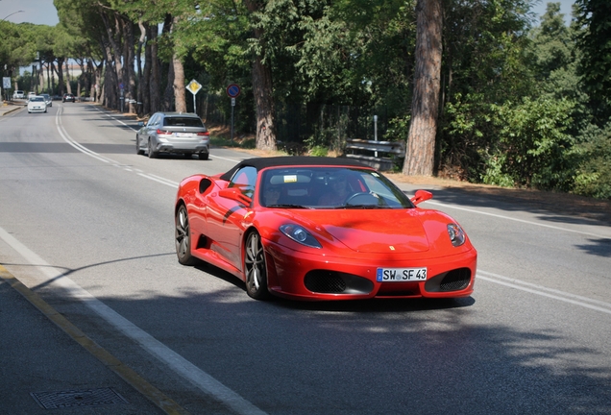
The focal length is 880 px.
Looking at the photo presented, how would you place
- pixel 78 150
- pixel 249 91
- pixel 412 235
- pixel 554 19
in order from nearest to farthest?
1. pixel 412 235
2. pixel 78 150
3. pixel 249 91
4. pixel 554 19

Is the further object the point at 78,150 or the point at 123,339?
the point at 78,150

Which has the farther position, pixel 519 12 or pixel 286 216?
pixel 519 12

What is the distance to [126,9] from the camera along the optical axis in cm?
4859

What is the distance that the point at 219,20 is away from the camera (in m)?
38.3

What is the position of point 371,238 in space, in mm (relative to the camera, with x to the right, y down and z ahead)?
(568, 270, 7578)

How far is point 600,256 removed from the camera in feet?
37.0

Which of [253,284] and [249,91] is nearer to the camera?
[253,284]

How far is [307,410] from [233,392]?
545mm

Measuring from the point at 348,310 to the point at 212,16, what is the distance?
109 feet

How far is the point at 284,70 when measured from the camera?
39.1m

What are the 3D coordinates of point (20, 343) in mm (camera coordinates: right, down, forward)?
(-2015, 961, 6207)

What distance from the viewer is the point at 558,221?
15180 mm

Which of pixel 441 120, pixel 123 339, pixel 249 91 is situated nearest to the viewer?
pixel 123 339

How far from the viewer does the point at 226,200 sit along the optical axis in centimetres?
897

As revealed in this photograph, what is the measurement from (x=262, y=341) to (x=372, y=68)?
2455cm

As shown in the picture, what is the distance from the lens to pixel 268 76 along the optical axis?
3850 centimetres

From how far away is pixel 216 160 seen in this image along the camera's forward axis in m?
29.1

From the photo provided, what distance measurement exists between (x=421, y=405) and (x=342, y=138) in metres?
32.0

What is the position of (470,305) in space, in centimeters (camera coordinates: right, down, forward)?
(149, 89, 794)

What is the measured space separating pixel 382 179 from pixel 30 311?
12.5 ft

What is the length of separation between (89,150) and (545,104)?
54.5 feet

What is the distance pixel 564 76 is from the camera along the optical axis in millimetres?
47188
